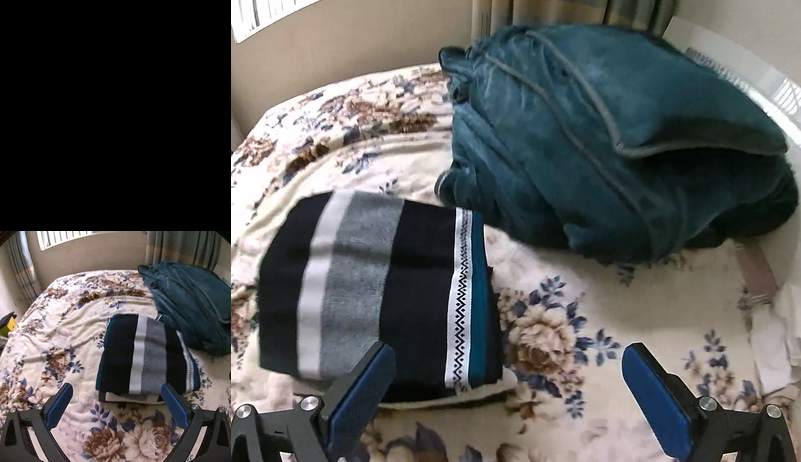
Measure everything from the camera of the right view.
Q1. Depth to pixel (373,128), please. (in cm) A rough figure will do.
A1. about 60 cm

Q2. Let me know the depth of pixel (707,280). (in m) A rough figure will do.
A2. about 0.46 m

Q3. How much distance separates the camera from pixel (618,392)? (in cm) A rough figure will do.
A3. about 33 cm

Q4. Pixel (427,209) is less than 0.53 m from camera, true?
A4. yes

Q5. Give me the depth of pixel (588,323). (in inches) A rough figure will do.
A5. about 16 in

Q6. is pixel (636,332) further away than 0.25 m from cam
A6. yes

